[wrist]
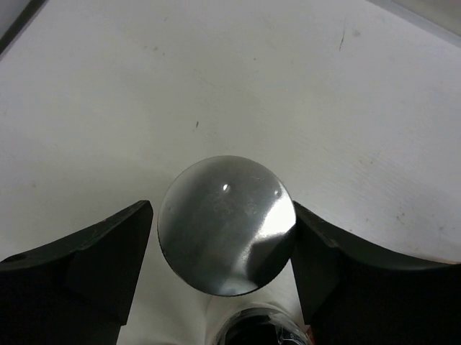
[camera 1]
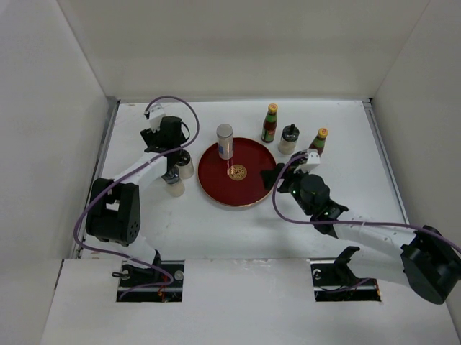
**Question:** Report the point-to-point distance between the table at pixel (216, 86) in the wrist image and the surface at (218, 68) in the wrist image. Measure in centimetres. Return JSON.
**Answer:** {"estimate_cm": 2.0}

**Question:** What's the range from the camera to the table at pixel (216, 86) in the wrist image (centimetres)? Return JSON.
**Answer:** {"estimate_cm": 28.6}

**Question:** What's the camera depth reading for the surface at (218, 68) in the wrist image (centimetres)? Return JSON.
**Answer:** {"estimate_cm": 29.0}

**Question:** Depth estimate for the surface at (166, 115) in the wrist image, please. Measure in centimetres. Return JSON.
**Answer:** {"estimate_cm": 27.8}

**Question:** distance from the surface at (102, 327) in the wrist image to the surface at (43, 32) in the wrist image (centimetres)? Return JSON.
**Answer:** {"estimate_cm": 31.4}

